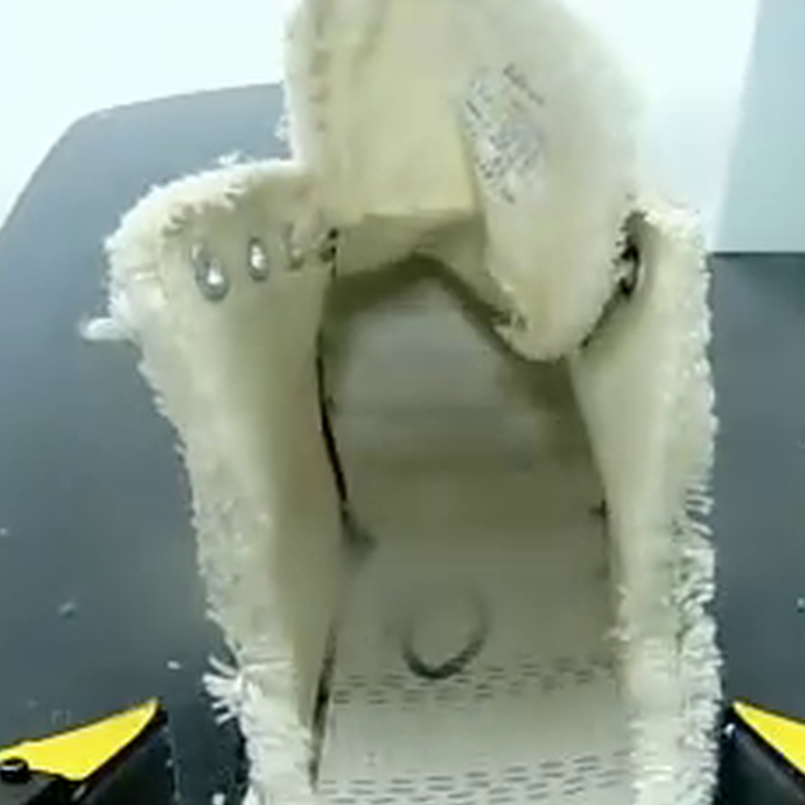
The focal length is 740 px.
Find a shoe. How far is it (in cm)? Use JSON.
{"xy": [449, 442], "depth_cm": 20.8}
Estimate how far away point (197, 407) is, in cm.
10.4
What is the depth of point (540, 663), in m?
0.152
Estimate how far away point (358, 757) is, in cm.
13.4
